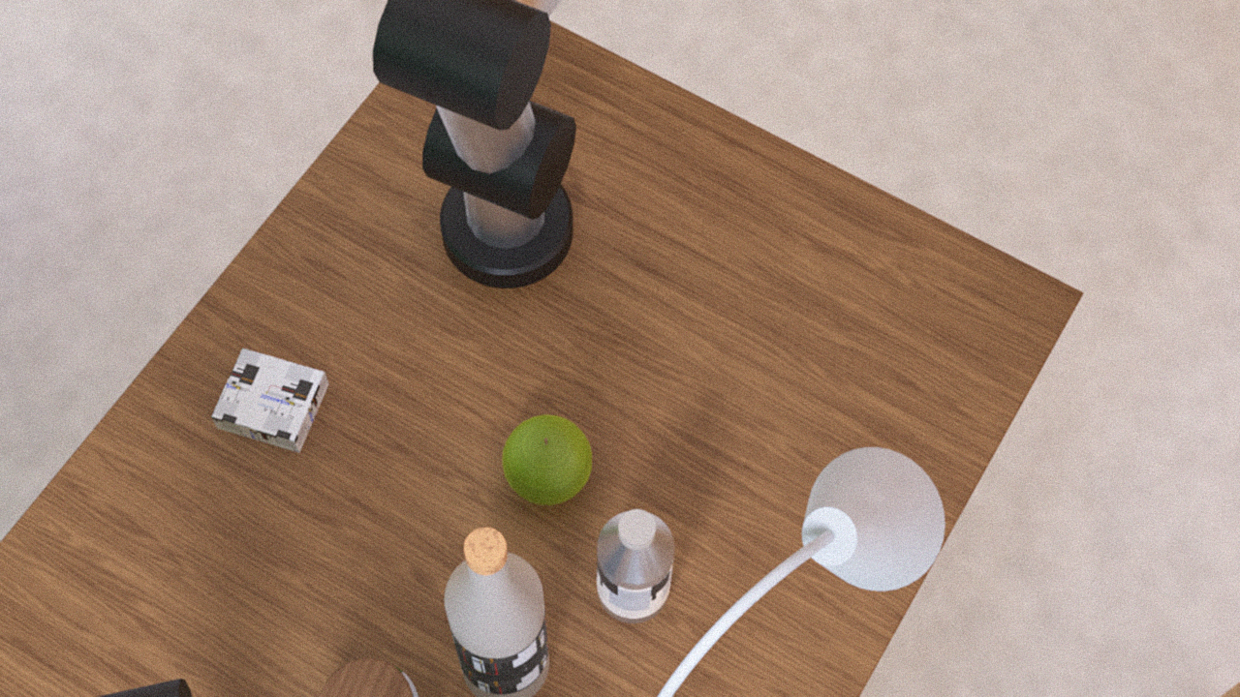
<question>Does the box at 270,400 or point 202,15 sit farther from the camera?</question>
<answer>Point 202,15</answer>
<question>Does point 17,129 or the bottle at 635,565 sit farther from the camera?</question>
<answer>Point 17,129</answer>
<question>Does point 251,427 or point 1108,479 sit farther from the camera?</question>
<answer>Point 1108,479</answer>
<question>Does point 291,390 or point 834,129 sit farther from the camera?</question>
<answer>Point 834,129</answer>
<question>Any idea how far the bottle at 635,565 is from point 251,427, in cm? Don't use digits.</question>
<answer>Thirty-nine centimetres</answer>
<question>In this picture, how far from the camera is point 955,588, in cm? Don't use digits.</question>
<answer>Two hundred thirty-six centimetres</answer>
<question>What is the Euclidean distance between point 202,15 and the box at 270,400, in cm? Don't use digits.</question>
<answer>One hundred forty-four centimetres</answer>
<question>Estimate how far point 834,129 lies from point 17,129 in the physical scene. (in cm) Don't use digits.</question>
<answer>One hundred thirty-one centimetres</answer>
